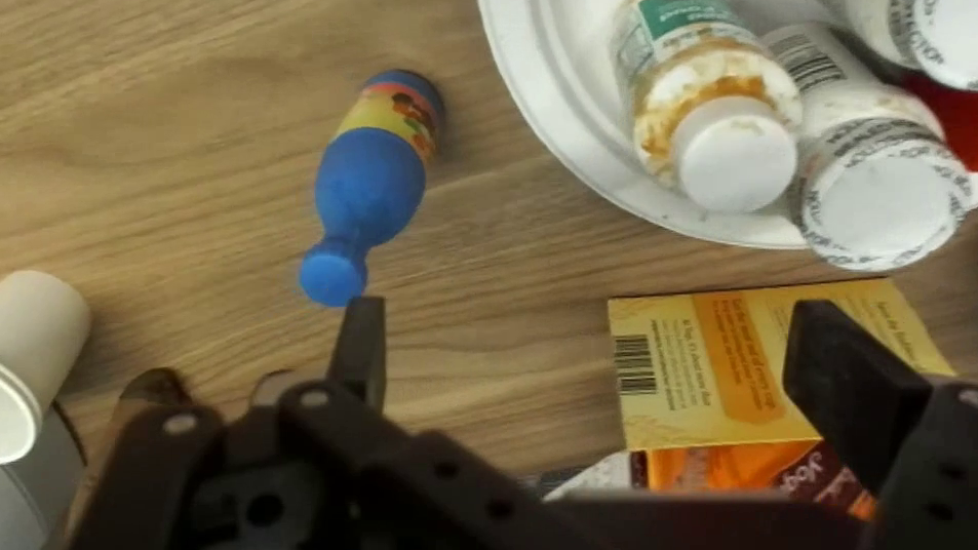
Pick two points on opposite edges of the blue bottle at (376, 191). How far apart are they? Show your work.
True size ≈ 3.0 cm
Edge pixels: (318, 172), (418, 205)
Size in pixels = √((418 − 318)² + (205 − 172)²) = 105 px
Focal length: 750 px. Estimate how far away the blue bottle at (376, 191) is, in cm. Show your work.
Depth = focal length × true size / size in pixels = 750 × 3.0 / 105 = 21.4 cm
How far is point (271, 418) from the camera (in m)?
0.118
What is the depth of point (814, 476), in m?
0.262
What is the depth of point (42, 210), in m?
0.323
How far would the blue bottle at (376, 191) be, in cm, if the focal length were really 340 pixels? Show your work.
Depth = focal length × true size / size in pixels = 340 × 3.0 / 105 = 9.7 cm
